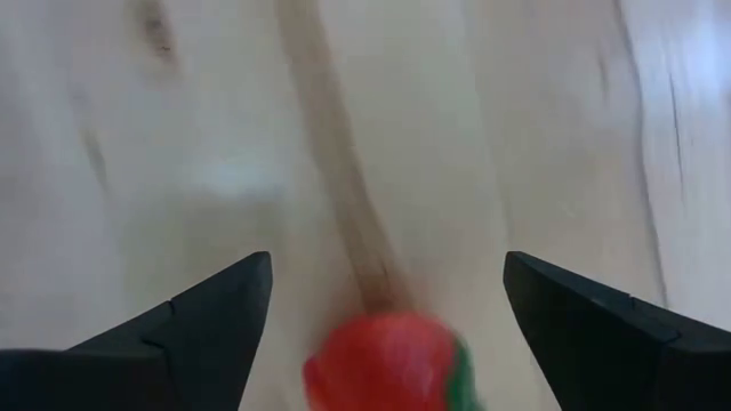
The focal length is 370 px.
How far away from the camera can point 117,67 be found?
0.11 meters

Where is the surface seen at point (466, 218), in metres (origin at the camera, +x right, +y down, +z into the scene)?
(0.036, 0.005, 0.130)

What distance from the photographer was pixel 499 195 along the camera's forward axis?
0.428 feet

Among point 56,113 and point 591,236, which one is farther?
point 591,236

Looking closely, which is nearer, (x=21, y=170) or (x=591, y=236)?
(x=21, y=170)

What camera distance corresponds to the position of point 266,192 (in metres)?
0.12

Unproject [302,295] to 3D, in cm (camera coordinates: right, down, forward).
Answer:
(-2.1, 3.1, 12.6)

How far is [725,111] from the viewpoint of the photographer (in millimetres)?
137

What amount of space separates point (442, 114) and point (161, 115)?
3.54 inches

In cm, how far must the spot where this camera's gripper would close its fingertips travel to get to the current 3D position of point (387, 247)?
1.9

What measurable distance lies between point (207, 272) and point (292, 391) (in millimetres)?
51

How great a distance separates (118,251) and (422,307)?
0.10 m

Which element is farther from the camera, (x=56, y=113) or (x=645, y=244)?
(x=645, y=244)

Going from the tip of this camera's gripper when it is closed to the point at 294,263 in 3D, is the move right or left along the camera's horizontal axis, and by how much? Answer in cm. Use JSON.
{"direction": "left", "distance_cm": 3.4}

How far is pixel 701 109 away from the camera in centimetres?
13.5

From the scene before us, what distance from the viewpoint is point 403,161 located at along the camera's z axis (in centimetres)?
12.5

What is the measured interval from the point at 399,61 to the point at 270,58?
4.1 cm

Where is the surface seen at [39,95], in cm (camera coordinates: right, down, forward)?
(-9.7, -3.3, 11.1)

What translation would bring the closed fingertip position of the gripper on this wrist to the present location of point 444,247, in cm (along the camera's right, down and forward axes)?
(1.8, -0.3, 2.1)

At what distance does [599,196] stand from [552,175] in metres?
0.02

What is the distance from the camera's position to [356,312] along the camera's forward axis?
129mm

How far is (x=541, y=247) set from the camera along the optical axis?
13.4 cm

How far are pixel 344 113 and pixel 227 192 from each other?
1.79 inches

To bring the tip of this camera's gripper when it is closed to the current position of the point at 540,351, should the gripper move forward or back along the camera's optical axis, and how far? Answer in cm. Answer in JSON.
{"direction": "back", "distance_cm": 1.8}

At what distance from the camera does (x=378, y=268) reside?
12.8cm
